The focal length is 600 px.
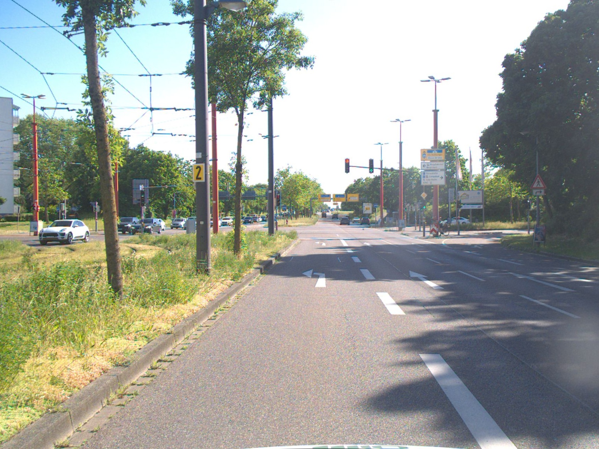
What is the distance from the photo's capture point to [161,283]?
366 inches

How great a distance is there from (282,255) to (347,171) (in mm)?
26799

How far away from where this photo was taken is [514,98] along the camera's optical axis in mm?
30588

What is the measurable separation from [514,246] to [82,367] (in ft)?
104

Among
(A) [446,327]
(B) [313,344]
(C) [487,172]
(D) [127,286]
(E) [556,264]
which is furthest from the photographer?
(C) [487,172]

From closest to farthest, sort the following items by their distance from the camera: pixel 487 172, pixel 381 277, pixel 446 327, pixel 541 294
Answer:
pixel 446 327
pixel 541 294
pixel 381 277
pixel 487 172

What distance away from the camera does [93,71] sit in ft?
25.7

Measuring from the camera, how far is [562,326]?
897cm

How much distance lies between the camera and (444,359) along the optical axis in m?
6.66

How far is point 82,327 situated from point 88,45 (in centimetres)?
341

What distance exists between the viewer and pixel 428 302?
454 inches

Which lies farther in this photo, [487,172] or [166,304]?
[487,172]

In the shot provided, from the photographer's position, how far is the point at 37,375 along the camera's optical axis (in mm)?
4988

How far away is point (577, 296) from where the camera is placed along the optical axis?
41.5ft

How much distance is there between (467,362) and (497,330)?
219cm

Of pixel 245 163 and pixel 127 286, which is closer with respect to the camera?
pixel 127 286

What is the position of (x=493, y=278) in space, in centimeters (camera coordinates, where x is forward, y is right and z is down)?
(1619, 526, 141)

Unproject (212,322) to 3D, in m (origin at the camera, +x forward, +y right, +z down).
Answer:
(9.03, -1.28, 1.38)

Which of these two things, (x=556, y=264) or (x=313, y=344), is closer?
(x=313, y=344)

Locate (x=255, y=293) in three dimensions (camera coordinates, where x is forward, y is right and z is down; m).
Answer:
(12.49, -0.90, 1.35)

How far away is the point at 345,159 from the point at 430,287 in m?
36.9

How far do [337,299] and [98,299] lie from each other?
16.5 ft

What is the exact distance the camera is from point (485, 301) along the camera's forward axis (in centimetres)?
1168
